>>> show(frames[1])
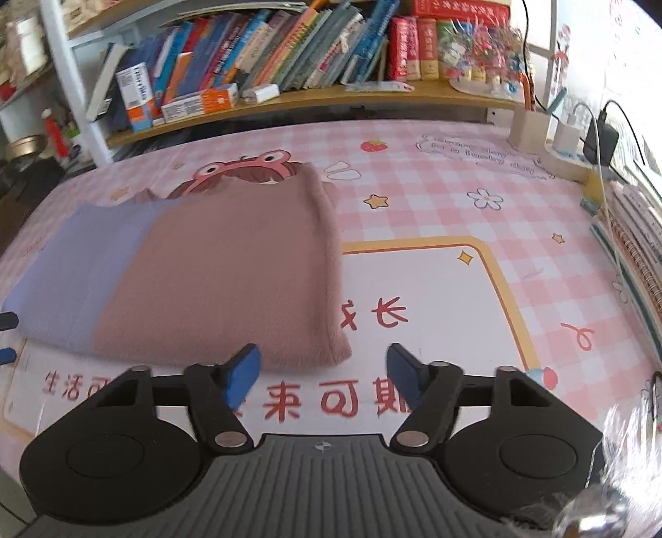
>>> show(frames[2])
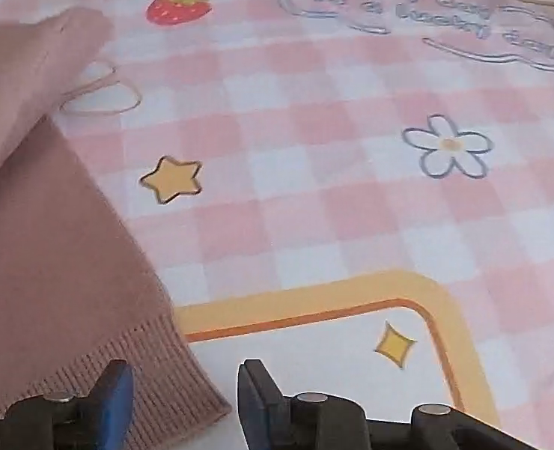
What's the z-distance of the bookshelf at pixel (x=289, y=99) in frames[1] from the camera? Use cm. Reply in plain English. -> 49 cm.
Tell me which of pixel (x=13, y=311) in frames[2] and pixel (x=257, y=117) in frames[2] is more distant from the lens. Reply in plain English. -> Pixel (x=257, y=117) in frames[2], I'd say.
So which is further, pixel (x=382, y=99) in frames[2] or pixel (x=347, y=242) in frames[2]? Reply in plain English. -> Pixel (x=382, y=99) in frames[2] is more distant.
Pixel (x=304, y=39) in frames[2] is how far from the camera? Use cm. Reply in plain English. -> About 30 cm.
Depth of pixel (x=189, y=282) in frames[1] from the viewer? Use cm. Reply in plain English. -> Pixel (x=189, y=282) in frames[1] sits about 25 cm away.
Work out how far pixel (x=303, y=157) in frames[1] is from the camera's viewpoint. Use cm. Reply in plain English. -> The depth is 40 cm.
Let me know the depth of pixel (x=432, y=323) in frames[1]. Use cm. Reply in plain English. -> The depth is 21 cm.
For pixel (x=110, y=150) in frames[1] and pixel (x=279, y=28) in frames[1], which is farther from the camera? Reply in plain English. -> Pixel (x=110, y=150) in frames[1] is further away.
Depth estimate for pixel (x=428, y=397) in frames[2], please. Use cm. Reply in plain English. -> Approximately 18 cm.
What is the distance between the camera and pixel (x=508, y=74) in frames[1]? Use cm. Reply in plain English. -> I'd estimate 42 cm.
